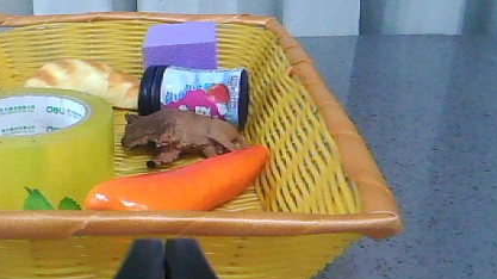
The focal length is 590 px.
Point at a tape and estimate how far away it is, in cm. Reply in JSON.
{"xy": [14, 149], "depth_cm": 30.8}
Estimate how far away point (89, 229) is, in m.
0.207
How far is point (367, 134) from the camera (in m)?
0.461
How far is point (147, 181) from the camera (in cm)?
30.2
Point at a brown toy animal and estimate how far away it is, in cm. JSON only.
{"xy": [175, 131], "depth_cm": 39.3}
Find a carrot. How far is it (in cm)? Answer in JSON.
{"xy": [199, 185], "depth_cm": 31.4}
